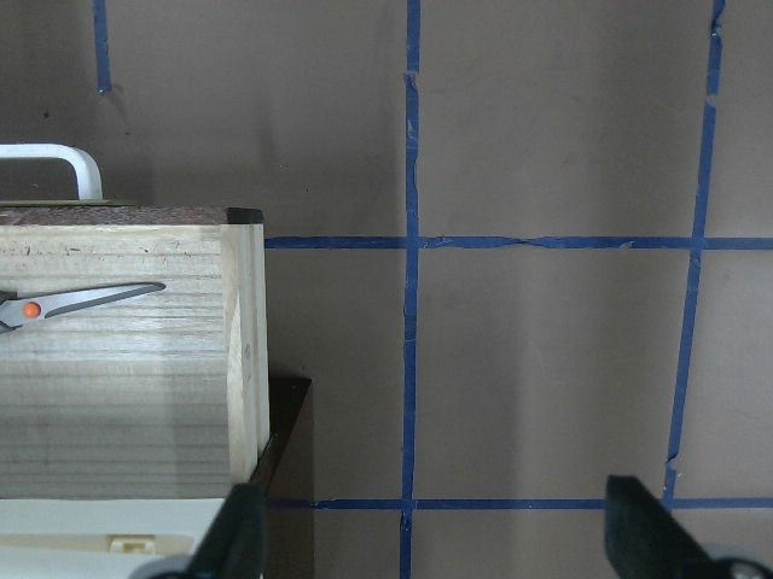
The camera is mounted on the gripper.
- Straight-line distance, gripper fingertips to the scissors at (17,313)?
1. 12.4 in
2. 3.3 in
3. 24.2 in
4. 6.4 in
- 1
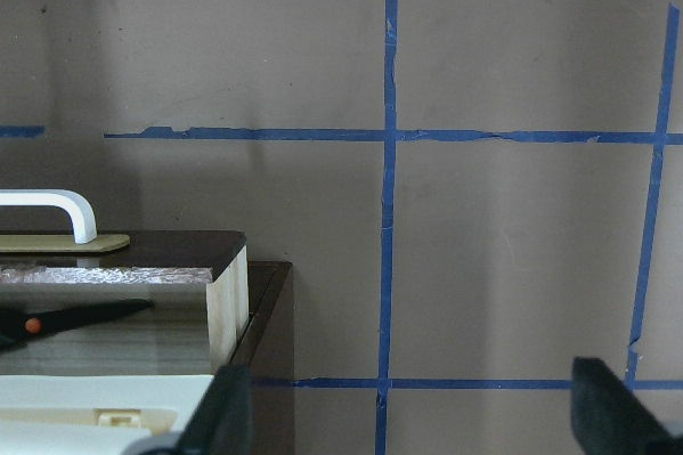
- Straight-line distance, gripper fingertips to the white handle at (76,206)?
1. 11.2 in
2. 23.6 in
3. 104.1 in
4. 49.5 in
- 1
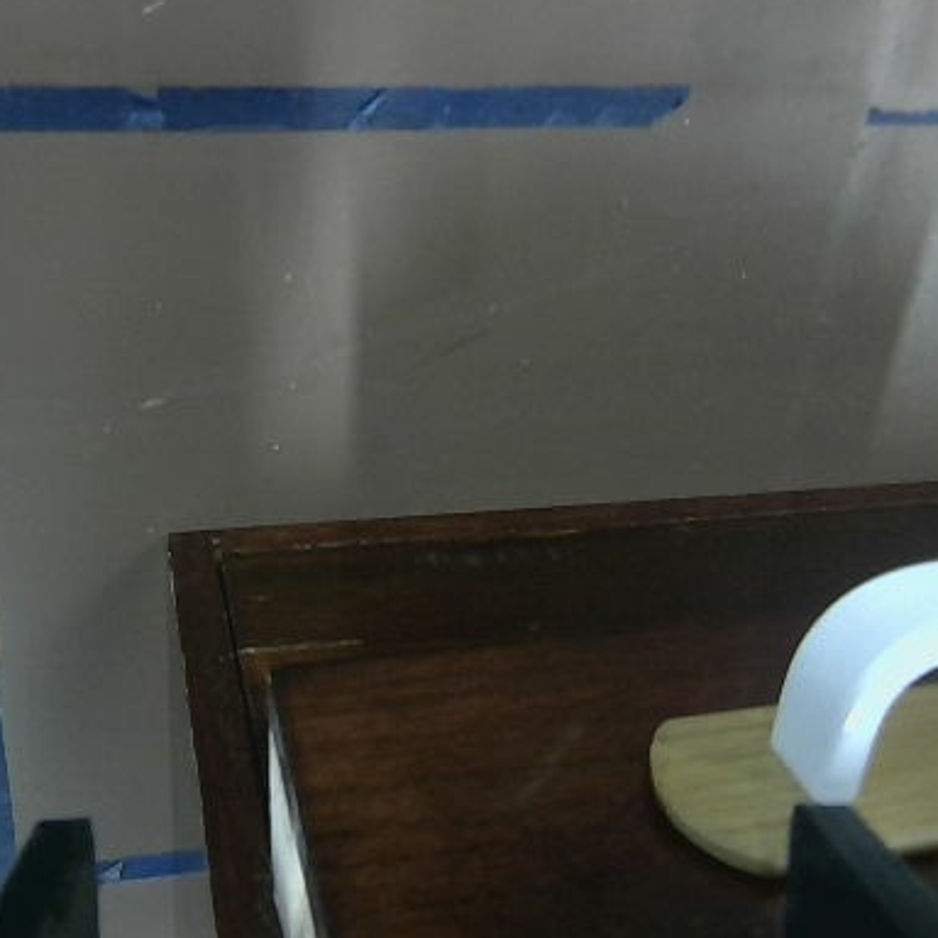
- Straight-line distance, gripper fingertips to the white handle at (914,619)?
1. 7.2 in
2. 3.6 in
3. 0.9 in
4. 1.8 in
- 2
